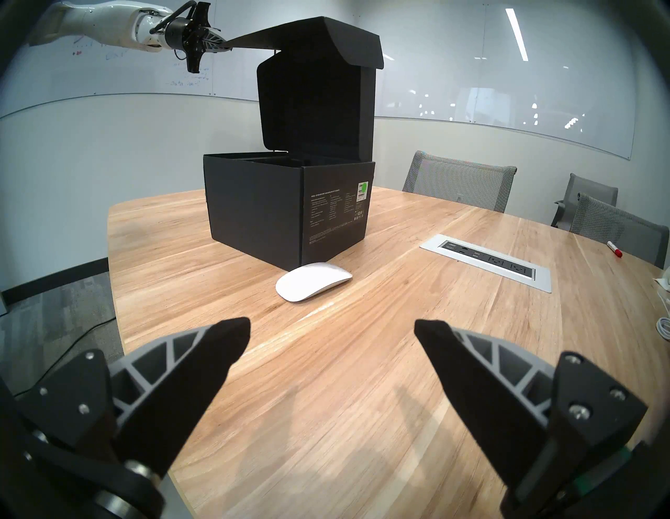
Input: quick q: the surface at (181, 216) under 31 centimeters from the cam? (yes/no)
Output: no
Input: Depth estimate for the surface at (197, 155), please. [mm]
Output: 1969 millimeters.
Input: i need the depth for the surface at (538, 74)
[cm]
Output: Maybe 171.2 centimeters.
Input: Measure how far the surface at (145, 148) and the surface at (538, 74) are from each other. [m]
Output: Around 3.226 meters, point to point.
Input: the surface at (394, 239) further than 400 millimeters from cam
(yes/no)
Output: yes
